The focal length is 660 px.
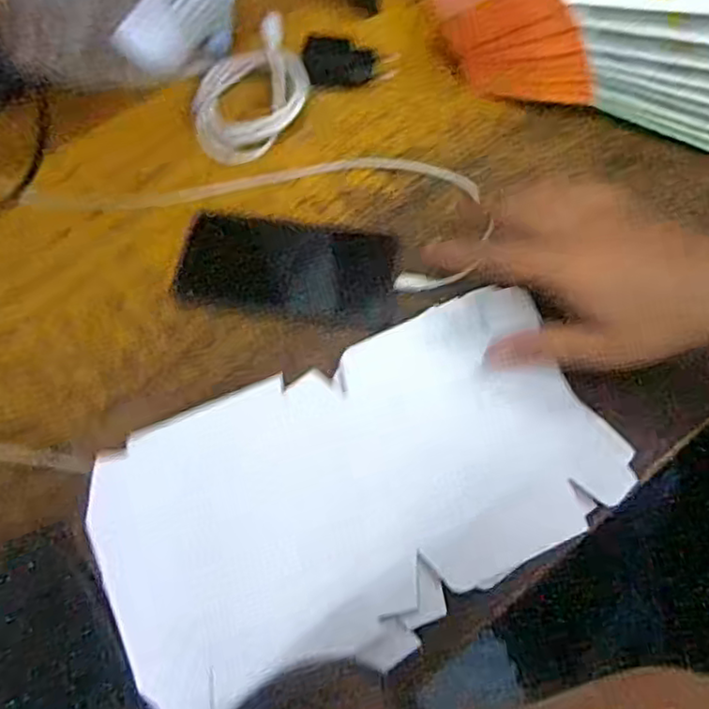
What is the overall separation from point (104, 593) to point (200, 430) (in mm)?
113

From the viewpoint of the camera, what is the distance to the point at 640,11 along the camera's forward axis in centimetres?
42.0

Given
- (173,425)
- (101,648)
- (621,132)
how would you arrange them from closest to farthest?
(101,648) < (173,425) < (621,132)

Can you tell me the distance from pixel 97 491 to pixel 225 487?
3.13 inches

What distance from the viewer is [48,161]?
56.6 cm

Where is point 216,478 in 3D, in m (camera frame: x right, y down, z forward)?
(-0.090, 0.081, 0.438)

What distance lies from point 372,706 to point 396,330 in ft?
0.795

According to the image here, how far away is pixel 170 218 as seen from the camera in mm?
518

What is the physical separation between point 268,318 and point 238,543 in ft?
0.530

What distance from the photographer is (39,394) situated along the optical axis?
1.591 ft

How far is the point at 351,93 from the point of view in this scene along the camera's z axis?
55.2 centimetres

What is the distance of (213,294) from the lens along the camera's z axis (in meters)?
0.496

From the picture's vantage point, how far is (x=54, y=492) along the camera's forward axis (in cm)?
45.3

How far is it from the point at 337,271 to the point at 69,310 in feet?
0.661

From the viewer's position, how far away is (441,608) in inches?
15.92

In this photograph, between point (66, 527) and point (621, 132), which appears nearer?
point (66, 527)

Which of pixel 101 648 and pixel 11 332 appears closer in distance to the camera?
pixel 101 648

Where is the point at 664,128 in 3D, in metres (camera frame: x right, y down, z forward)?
(0.237, -0.173, 0.489)

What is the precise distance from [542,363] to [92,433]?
313mm

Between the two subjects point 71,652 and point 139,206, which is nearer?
point 71,652

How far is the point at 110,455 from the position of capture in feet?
1.459

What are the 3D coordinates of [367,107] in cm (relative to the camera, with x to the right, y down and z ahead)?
(1.2, -20.8, 55.8)

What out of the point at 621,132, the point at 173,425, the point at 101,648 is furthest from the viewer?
the point at 621,132
